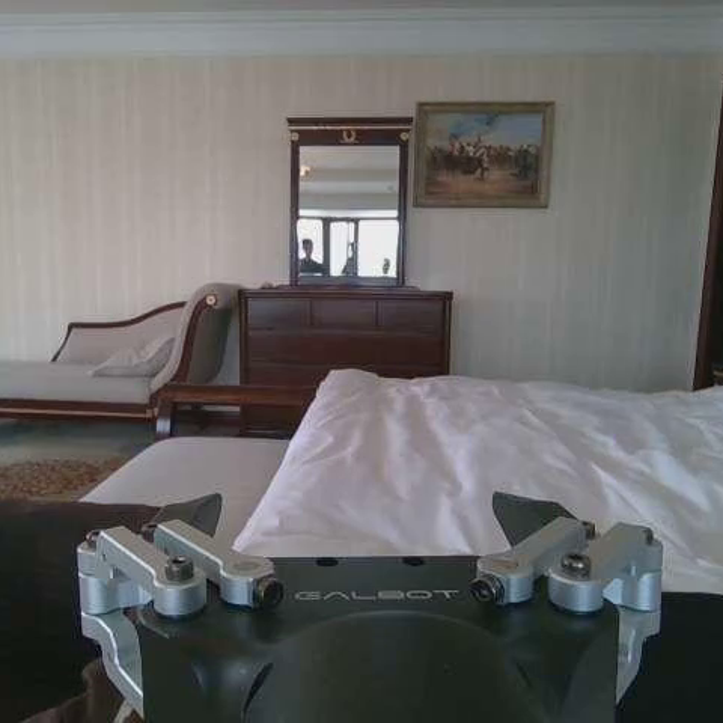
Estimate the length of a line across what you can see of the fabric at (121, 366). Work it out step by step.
Physical span ~ 43.0 cm
Edges: (94, 375), (171, 352)
Span in the image = sqrt((171 - 94)**2 + (375 - 352)**2) = 80 px
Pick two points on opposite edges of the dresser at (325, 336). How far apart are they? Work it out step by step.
Physical span ~ 112.6 cm
Edges: (241, 336), (449, 336)
Span in the image = 449 - 241 = 208 px
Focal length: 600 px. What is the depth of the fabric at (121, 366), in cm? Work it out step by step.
Depth = focal length * physical span / span in the image = 600 * 43.0 / 80 = 322.5 cm
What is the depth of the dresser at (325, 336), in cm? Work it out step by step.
Depth = focal length * physical span / span in the image = 600 * 112.6 / 208 = 324.8 cm
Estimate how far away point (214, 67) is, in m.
3.539
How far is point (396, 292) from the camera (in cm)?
318.8
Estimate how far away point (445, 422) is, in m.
1.172
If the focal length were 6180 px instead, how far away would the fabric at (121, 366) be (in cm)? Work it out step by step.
Depth = focal length * physical span / span in the image = 6180 * 43.0 / 80 = 3321.8 cm
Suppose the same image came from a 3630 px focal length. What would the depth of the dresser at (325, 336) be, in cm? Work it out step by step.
Depth = focal length * physical span / span in the image = 3630 * 112.6 / 208 = 1965.1 cm
